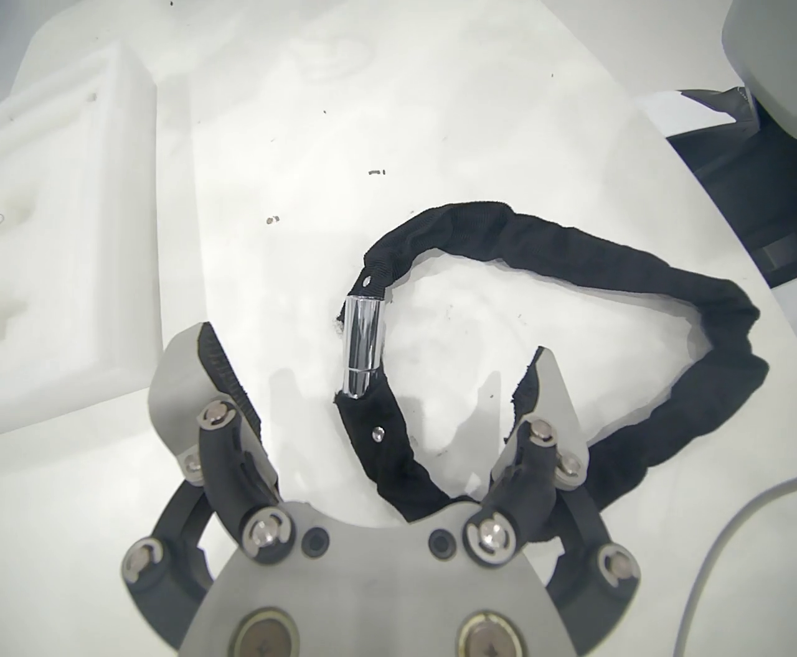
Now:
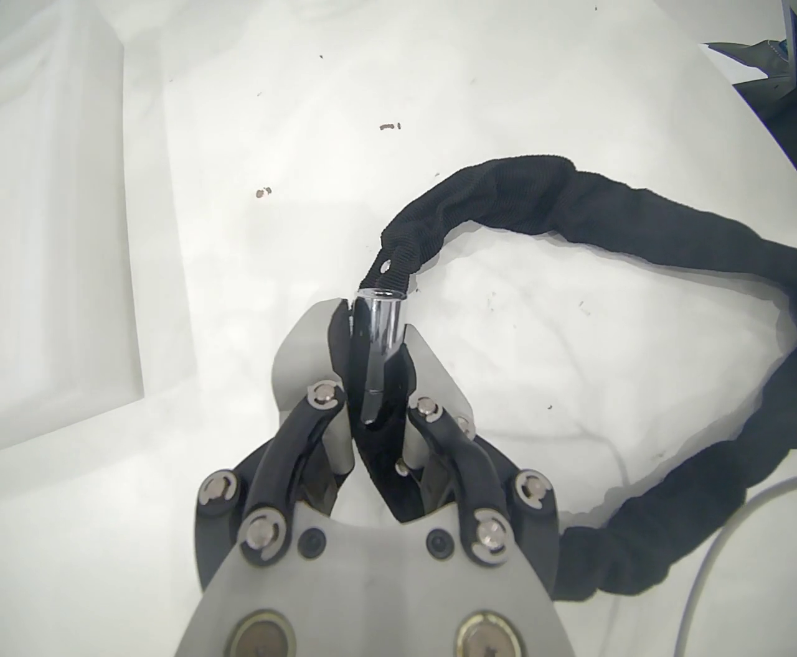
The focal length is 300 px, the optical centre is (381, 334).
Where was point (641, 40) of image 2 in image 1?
[588, 101]
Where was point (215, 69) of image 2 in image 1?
[236, 116]
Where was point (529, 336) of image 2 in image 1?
[478, 340]
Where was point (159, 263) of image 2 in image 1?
[184, 273]
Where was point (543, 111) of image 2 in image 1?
[499, 163]
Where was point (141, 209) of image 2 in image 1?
[170, 229]
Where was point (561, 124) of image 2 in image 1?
[513, 174]
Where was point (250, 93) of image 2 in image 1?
[265, 138]
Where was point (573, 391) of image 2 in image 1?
[511, 383]
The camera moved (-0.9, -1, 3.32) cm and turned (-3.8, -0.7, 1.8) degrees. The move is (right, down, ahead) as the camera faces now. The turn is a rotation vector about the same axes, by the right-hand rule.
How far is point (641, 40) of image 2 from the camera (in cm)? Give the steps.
Same point in image 1: (588, 101)
Lens distortion: too large to triangulate
Depth ~ 15.2 cm
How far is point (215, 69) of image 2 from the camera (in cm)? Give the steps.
Same point in image 1: (236, 116)
Lens distortion: too large to triangulate
Depth ~ 17.8 cm
